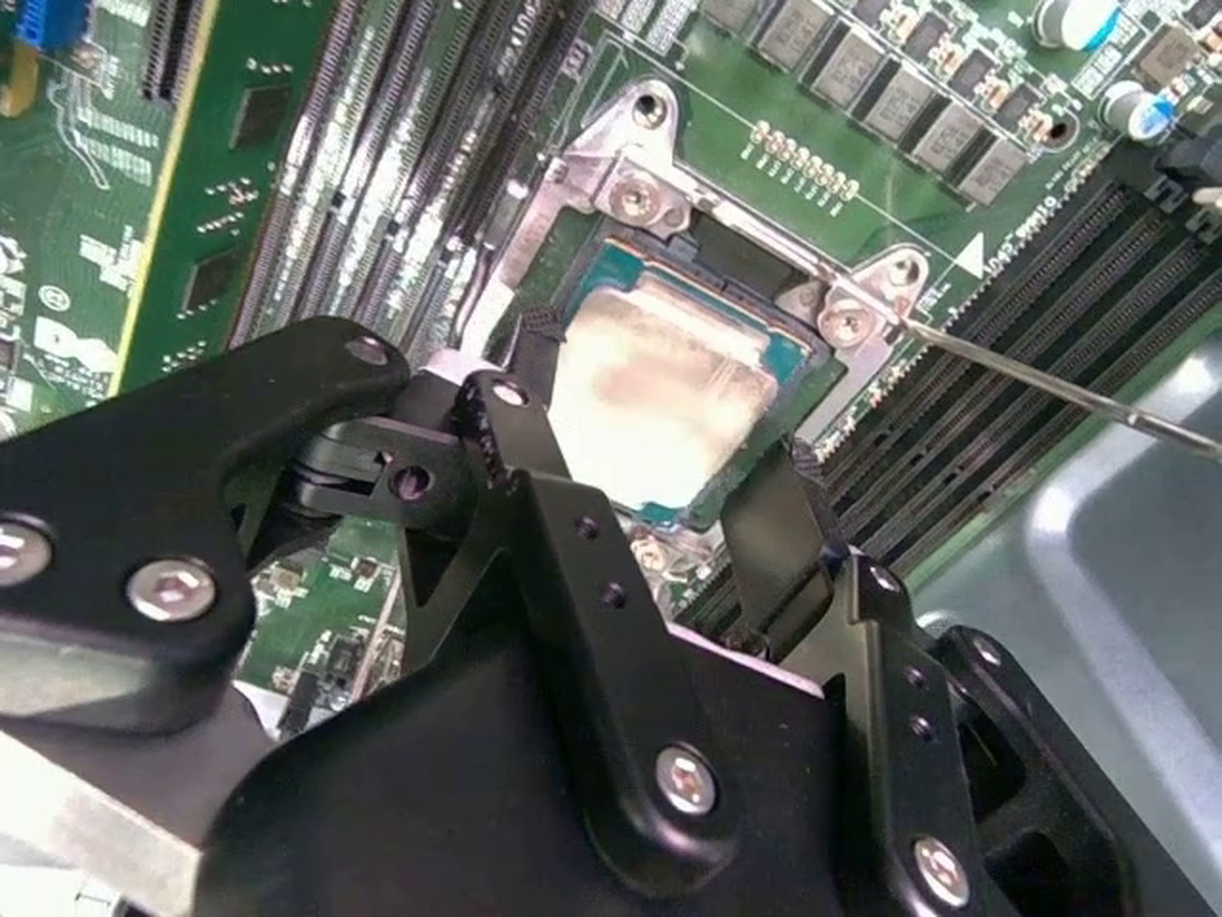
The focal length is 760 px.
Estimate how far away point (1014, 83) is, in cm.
12.2
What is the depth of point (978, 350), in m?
0.129
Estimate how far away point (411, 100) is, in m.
0.123
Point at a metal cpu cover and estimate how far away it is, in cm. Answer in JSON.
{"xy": [669, 373], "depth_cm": 14.6}
